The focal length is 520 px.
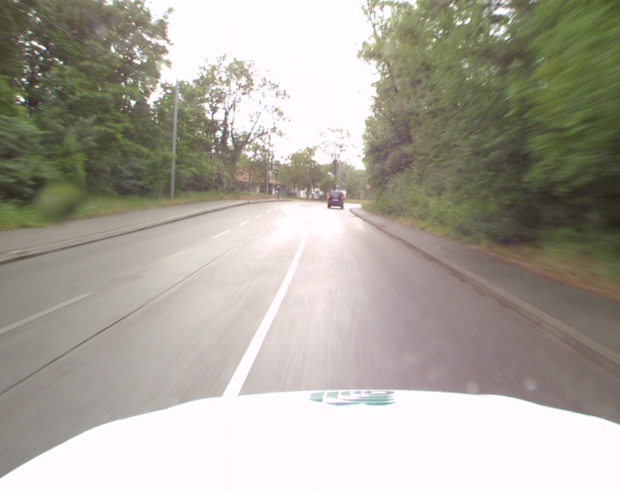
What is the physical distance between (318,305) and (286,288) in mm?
1371

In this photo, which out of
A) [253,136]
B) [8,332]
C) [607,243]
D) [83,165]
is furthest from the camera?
[253,136]

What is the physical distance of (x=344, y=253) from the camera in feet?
42.9

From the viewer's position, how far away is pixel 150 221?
21604mm

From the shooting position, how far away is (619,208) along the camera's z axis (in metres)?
8.59

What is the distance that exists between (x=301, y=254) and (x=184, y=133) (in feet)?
97.4

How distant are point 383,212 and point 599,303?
28.6 meters

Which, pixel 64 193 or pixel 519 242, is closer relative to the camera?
pixel 519 242

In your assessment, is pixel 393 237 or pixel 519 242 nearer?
pixel 519 242

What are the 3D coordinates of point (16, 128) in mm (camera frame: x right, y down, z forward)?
(-10136, -4065, 18639)

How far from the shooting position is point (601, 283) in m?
7.30

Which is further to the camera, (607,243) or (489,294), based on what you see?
(607,243)

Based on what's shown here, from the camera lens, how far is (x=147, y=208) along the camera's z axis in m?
29.3

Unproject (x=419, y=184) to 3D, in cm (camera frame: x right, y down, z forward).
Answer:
(601, -328, 2778)

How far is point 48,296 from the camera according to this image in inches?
315

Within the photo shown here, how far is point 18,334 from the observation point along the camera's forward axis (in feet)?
19.8

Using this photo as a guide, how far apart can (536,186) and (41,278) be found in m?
9.61

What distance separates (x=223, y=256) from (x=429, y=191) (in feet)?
49.6

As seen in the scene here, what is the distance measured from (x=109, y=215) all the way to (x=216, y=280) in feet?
53.1

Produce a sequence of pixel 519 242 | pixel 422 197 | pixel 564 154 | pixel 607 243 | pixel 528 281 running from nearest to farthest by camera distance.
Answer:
1. pixel 564 154
2. pixel 528 281
3. pixel 607 243
4. pixel 519 242
5. pixel 422 197

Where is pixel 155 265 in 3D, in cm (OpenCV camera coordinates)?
(-308, 37, 1092)

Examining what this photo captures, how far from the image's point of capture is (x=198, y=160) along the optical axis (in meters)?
45.7

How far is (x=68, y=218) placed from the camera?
20503 mm
